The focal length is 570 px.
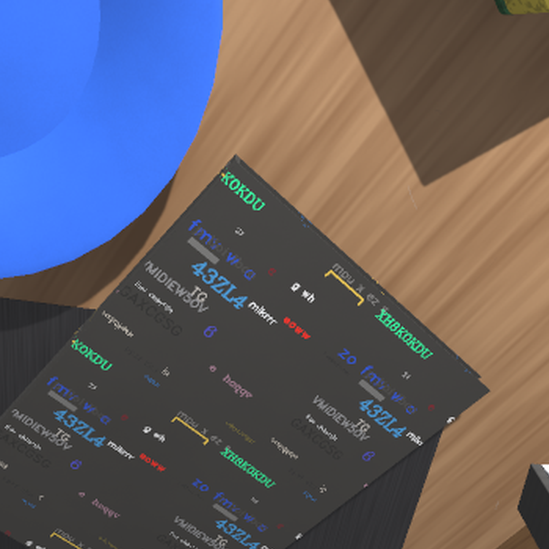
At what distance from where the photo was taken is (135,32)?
6.59 inches

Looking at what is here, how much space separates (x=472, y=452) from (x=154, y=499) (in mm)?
137

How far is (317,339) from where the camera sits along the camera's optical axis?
0.686 feet

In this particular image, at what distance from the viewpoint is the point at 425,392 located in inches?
8.66

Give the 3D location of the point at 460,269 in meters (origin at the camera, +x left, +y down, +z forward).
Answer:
(-0.068, -0.002, 0.212)

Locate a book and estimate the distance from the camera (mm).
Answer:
(214,407), 219 mm

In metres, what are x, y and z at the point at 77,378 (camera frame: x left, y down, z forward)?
(0.075, 0.040, 0.212)

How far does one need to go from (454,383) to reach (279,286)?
3.06 inches

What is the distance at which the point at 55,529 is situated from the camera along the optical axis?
241 millimetres

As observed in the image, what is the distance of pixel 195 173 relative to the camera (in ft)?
0.64

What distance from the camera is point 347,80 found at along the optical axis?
0.18 metres

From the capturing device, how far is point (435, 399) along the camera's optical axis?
0.22 metres

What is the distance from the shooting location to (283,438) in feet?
0.74
